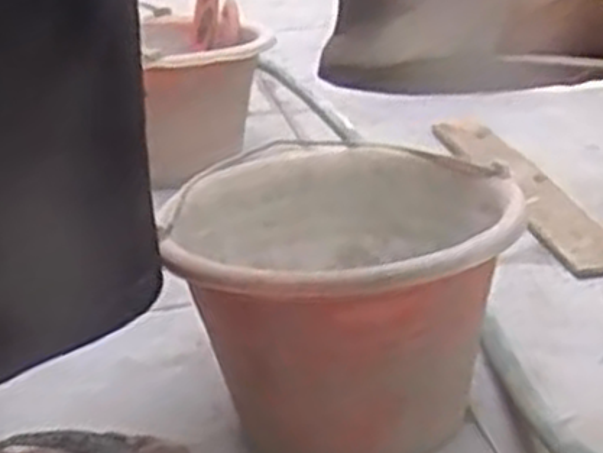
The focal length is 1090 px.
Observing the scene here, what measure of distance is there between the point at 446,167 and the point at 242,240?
158 millimetres

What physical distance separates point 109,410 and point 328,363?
214 millimetres

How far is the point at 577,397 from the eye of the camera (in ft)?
2.510

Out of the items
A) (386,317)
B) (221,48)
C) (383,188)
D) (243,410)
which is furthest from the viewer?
(221,48)

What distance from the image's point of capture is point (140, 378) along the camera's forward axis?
867 millimetres

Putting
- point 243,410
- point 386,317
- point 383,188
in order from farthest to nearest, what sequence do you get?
point 383,188 → point 243,410 → point 386,317

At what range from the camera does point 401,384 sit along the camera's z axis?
0.685 m

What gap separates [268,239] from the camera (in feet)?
2.631

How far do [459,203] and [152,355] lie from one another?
10.90 inches

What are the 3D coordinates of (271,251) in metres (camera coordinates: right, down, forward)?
(-0.021, 0.018, 0.799)

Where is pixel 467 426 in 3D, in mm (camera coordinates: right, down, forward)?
(114, 137, 744)

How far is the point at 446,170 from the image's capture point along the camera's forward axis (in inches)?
31.37

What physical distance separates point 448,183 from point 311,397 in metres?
0.196

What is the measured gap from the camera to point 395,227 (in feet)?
2.736

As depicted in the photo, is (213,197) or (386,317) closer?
(386,317)

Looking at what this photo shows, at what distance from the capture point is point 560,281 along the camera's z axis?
940 millimetres

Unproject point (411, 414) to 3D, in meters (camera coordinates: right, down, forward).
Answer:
(0.069, 0.118, 0.686)

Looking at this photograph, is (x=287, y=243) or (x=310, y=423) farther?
(x=287, y=243)

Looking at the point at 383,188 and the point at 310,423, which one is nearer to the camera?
the point at 310,423

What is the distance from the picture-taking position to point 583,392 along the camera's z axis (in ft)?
2.529

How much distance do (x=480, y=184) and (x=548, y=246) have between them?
0.815ft

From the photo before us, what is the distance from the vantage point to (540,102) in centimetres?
151.0

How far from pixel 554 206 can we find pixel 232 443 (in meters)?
0.480
